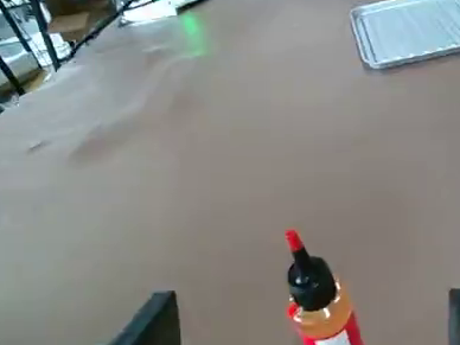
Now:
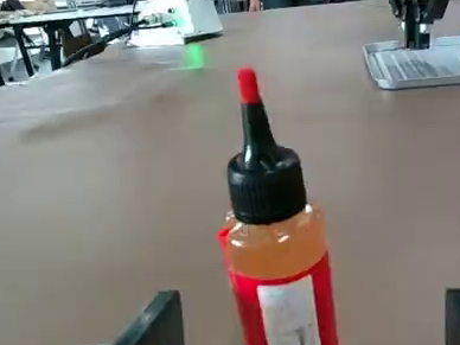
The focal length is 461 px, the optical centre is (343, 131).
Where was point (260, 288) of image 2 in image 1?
[317, 342]
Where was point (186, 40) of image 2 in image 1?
[178, 10]
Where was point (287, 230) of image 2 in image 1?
[328, 309]
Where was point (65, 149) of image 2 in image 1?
[114, 170]
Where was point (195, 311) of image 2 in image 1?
[264, 320]
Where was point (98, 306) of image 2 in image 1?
[196, 323]
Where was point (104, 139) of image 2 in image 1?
[143, 155]
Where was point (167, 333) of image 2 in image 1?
on the gripper
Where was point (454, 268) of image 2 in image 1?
[439, 266]
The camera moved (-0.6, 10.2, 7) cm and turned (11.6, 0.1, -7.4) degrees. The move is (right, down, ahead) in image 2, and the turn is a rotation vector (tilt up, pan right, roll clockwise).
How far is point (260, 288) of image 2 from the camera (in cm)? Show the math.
Same point in image 1: (317, 342)
Lens distortion: small
With the camera's turn undone = (317, 342) rotated by (-11.6, -0.1, 7.4) degrees = (276, 462)
Parallax in y = 462 − 288 = 174 px
Pixels from centre = 462 − 131 = 331 px
Depth = (focal length × move down − pixels from centre × move ahead) ÷ parallax = (461 × 10.2 − 331 × 7) ÷ 174 = (4702.2 − 2317) ÷ 174 = 2385.2 ÷ 174 = 13.7 cm
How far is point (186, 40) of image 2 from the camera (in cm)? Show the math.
Same point in image 1: (178, 10)
Lens distortion: small
With the camera's turn undone = (178, 10) rotated by (-11.6, -0.1, 7.4) degrees = (193, 86)
Parallax in y = 86 − 40 = 46 px
Pixels from centre = 86 − 131 = -45 px
Depth = (focal length × move down − pixels from centre × move ahead) ÷ parallax = (461 × 10.2 − (-45) × 7) ÷ 46 = (4702.2 − (-315)) ÷ 46 = 5017.2 ÷ 46 = 109.1 cm
